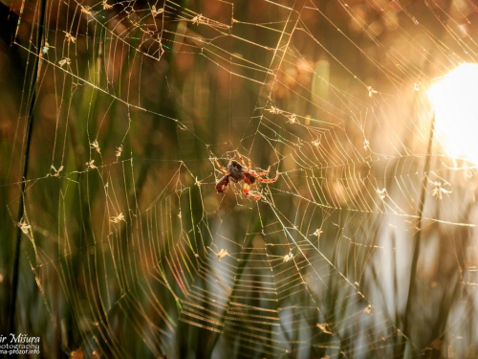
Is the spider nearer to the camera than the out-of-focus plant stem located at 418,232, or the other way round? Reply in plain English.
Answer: Pretty sure it's the out-of-focus plant stem.
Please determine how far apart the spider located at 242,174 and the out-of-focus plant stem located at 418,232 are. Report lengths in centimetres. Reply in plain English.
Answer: The distance is about 8.2 cm.
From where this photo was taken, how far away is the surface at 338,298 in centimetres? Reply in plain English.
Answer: Estimated at 22.1 cm.
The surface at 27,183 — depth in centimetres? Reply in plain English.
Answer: Around 22.6 cm.
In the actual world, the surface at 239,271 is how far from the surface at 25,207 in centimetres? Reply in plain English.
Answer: Close to 9.2 cm.
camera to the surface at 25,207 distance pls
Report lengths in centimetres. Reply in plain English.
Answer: 22.5 cm from the camera.
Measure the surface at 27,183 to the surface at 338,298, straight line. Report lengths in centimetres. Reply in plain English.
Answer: roughly 13.5 cm
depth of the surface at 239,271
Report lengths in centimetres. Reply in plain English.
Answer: Somewhere near 23.1 cm.
